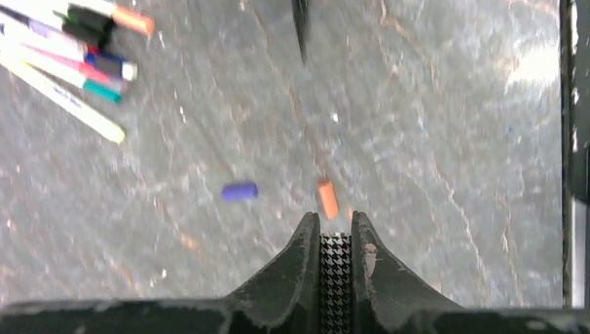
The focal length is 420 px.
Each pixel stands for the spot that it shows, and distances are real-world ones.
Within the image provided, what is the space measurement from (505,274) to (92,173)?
38.8 cm

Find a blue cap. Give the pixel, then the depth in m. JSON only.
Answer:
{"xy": [239, 191], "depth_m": 0.372}

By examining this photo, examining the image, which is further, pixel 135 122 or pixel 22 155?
pixel 22 155

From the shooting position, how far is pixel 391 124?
313mm

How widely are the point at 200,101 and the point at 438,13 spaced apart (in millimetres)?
199

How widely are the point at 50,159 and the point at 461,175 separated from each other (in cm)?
38.4

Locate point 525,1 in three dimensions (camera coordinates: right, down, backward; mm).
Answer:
(147, -106, -252)

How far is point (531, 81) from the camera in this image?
0.883 feet

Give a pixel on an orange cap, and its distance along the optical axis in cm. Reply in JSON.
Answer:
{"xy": [328, 199], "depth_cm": 34.6}

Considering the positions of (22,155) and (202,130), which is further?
(22,155)

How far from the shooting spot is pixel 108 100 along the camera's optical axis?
1.261 ft

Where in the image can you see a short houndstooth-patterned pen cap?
[336,291]

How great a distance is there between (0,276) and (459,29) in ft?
1.877

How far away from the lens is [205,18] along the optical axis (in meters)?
0.325

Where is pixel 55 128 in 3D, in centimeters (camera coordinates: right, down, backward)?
(-22.0, -3.6, -41.5)

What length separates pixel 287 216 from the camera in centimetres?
37.6

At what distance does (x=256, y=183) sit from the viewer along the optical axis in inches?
14.62

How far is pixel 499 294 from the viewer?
34.2 cm

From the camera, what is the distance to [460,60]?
279 millimetres

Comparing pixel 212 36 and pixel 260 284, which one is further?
pixel 212 36
